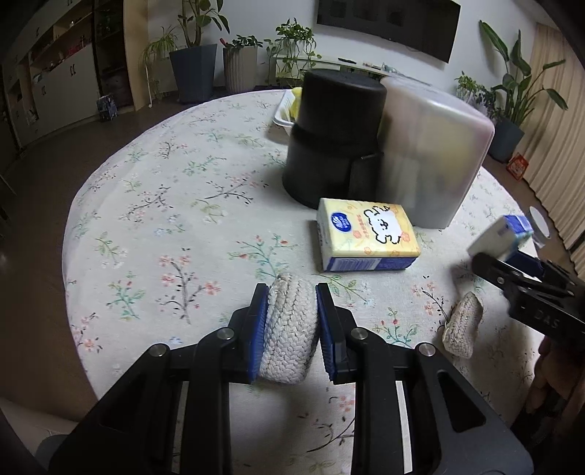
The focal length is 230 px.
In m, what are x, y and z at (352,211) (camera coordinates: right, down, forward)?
(0.046, -0.017, 0.165)

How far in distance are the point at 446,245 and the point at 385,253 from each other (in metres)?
0.10

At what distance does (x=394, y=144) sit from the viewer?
0.16m

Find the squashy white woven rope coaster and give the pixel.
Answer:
[291,329]

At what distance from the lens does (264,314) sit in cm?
9.6

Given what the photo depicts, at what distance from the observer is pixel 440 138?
0.13m

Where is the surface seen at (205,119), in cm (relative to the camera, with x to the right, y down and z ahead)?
(-14.0, -18.6, 31.7)

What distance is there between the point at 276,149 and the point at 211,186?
0.10 meters

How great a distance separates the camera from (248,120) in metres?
0.32

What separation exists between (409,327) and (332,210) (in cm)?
10.3

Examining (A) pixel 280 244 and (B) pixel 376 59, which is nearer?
(A) pixel 280 244

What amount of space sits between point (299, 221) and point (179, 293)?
0.367ft

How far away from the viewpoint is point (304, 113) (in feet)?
0.52

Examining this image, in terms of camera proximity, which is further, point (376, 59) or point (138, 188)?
point (376, 59)

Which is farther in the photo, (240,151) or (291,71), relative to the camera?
(291,71)

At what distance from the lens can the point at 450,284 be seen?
15.9cm

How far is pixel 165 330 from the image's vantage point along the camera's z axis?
0.12m

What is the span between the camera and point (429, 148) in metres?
0.14
